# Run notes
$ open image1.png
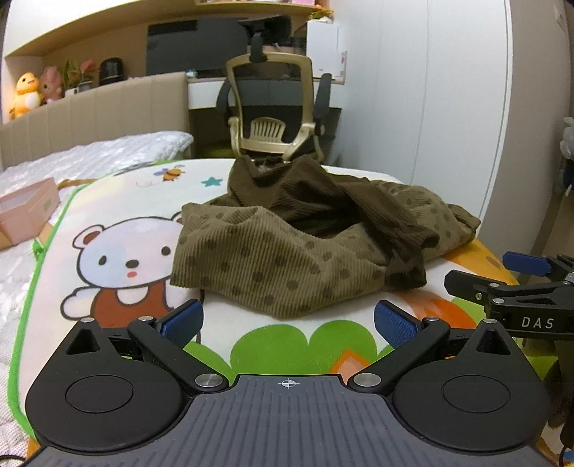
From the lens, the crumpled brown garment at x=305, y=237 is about 23.9 centimetres away.
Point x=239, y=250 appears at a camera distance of 22.2 centimetres.
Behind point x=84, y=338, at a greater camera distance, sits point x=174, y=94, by 106.5 centimetres.
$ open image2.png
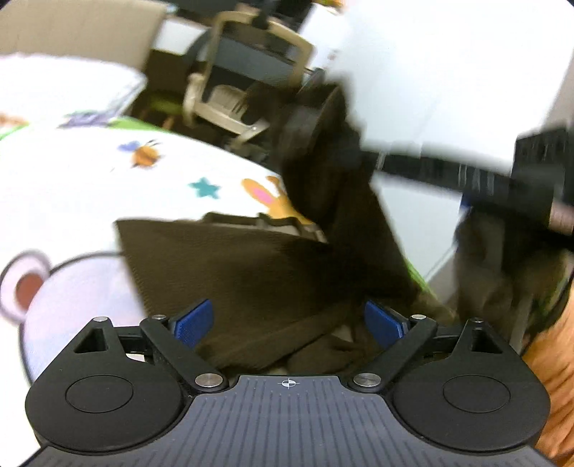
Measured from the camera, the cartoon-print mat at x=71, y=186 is 21.7 centimetres away.
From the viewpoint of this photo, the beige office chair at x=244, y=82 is 105.4 centimetres away.
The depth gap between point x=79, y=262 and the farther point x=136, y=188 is 10.0 centimetres.
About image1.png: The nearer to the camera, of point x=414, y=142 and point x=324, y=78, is point x=414, y=142.
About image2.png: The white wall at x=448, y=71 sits 69.3 centimetres from the camera.
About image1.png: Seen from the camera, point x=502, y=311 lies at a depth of 10.6 centimetres.
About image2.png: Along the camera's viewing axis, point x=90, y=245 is 19.0 centimetres out.
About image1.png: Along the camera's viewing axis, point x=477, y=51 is 47.9 centimetres out.
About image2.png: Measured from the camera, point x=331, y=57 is 122.8 centimetres away.
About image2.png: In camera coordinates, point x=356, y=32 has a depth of 107.5 centimetres.
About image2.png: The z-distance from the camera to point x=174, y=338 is 7.8 centimetres.
